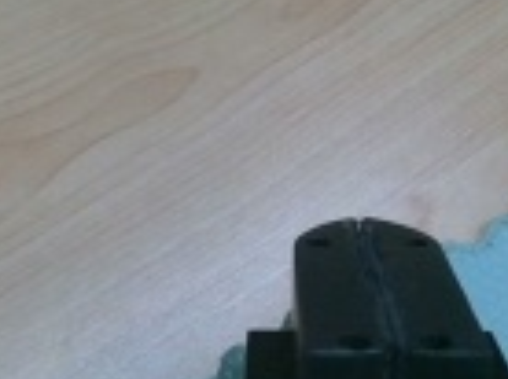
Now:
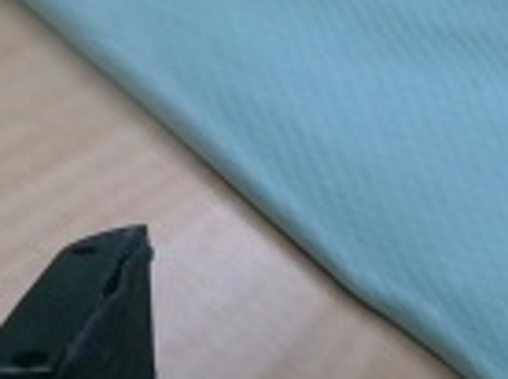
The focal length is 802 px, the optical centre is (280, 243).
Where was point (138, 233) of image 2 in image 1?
on the gripper
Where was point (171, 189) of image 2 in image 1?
out of view
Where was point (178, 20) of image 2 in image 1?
out of view
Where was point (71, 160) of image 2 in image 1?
out of view
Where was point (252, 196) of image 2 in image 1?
out of view
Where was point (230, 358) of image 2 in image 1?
out of view
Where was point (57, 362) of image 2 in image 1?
on the gripper
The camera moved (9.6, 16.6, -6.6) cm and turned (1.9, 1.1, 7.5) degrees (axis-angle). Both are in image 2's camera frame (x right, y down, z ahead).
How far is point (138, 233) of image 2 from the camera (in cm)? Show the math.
In image 1: it moves with the camera, so can't triangulate
Depth by eye ~ 9.4 cm
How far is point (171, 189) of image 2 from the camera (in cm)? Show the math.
In image 1: out of view, so can't triangulate
Depth by eye ~ 14.6 cm
